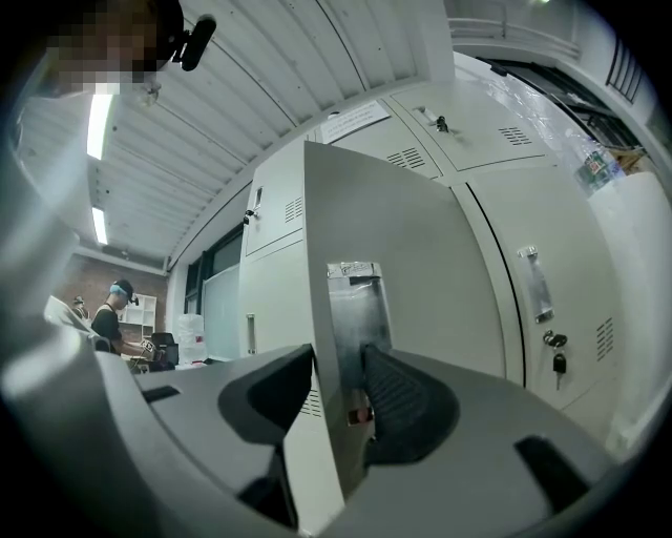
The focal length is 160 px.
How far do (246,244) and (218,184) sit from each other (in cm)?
205.1

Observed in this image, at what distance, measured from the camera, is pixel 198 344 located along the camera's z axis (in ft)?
3.685

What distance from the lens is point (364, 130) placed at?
0.358 m

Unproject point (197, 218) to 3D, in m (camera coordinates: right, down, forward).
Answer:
(-2.416, -0.881, 2.140)

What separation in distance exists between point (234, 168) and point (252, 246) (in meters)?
1.866

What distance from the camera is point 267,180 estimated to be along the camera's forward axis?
52.1cm

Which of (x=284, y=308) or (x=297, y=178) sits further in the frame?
(x=297, y=178)

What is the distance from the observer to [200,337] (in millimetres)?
1158

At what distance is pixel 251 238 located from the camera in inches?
18.42

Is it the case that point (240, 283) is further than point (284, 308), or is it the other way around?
point (240, 283)

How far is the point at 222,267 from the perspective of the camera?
2.254 m

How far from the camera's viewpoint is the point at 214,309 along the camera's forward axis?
201.2 cm

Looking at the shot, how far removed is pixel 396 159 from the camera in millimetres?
295

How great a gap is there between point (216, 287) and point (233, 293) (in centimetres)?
61.2

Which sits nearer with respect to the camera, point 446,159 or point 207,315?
point 446,159

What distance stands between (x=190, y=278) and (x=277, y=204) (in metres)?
4.054

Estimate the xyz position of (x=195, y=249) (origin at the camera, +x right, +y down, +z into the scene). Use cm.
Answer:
(-284.8, -39.3, 253.9)

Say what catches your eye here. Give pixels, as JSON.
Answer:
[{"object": "grey latch plate", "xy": [355, 306]}]
